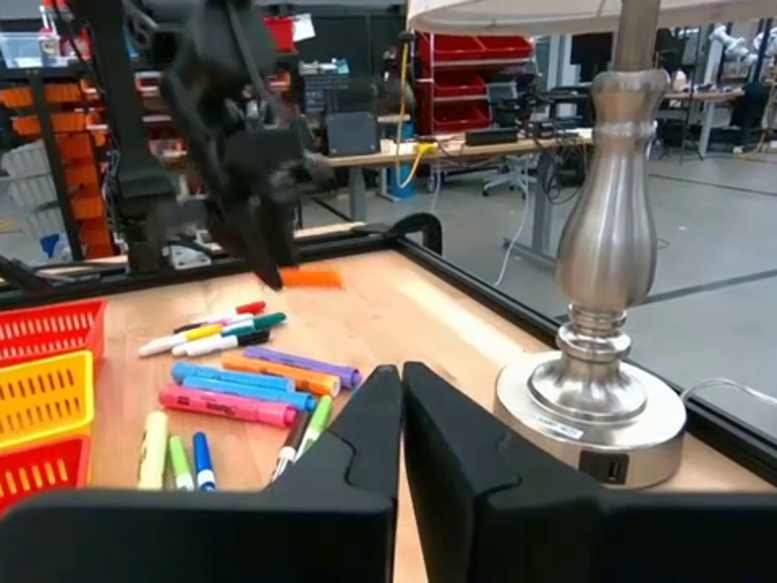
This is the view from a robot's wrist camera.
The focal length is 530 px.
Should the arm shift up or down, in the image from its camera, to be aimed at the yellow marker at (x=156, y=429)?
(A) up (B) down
B

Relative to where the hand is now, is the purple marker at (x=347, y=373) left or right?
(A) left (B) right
A

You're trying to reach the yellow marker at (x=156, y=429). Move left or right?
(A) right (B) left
B

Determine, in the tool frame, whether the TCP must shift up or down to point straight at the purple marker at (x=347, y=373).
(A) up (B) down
B

